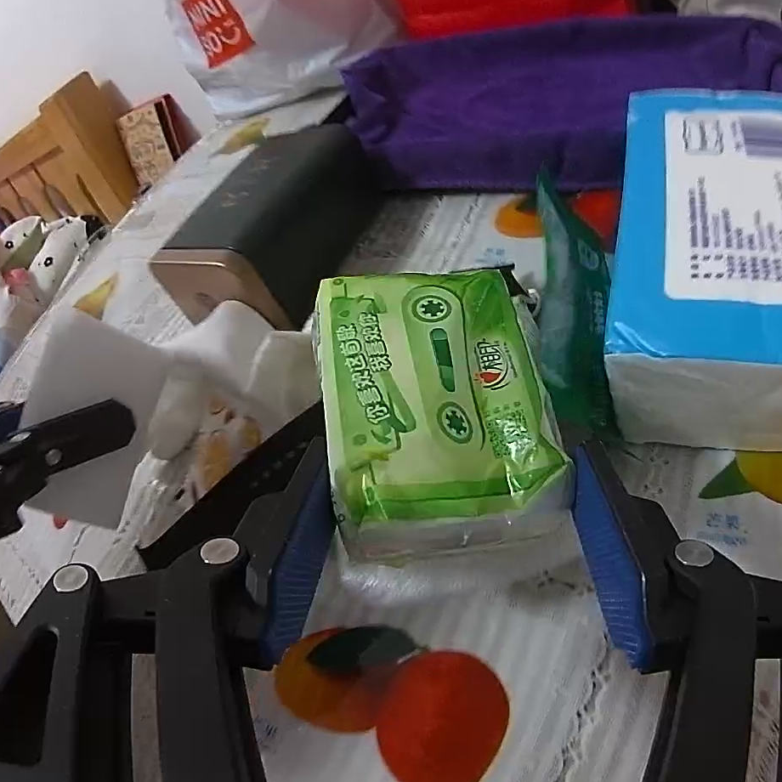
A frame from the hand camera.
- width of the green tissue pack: 5.1 cm
